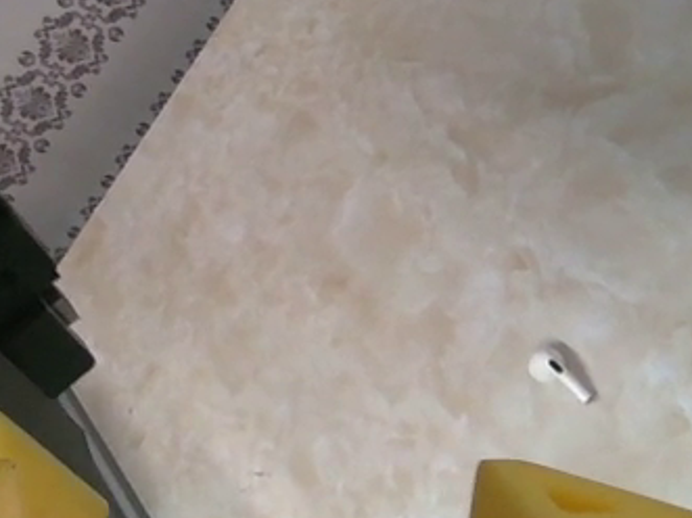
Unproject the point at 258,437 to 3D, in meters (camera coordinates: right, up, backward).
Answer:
(-0.054, -0.106, -0.500)

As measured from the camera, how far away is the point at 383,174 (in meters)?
0.515

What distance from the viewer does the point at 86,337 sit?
2.086 ft

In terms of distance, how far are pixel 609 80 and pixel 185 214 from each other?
0.317 meters

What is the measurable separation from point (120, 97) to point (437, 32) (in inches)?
13.18

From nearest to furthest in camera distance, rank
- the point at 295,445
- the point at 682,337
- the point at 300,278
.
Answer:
the point at 682,337, the point at 295,445, the point at 300,278

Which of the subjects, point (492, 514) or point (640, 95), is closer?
point (492, 514)

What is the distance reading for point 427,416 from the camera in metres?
0.441

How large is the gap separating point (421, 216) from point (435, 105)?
0.243ft

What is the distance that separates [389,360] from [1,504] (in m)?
0.387

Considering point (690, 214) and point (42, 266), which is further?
point (690, 214)

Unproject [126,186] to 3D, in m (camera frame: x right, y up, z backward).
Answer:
(-0.186, 0.061, -0.678)

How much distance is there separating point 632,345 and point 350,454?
158mm

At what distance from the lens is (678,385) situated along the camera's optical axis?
37.7 cm

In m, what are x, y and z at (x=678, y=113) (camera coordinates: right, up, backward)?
(0.161, 0.072, -0.419)

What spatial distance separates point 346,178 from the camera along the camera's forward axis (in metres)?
0.532

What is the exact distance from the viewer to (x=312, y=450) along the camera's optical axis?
1.560ft

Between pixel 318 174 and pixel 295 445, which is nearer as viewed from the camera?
pixel 295 445

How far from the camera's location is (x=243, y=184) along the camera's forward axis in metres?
0.589

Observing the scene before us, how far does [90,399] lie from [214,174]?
0.632 feet

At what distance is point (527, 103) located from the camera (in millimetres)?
471

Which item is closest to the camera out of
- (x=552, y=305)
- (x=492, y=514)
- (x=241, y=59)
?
(x=492, y=514)

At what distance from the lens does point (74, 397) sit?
2.024 feet
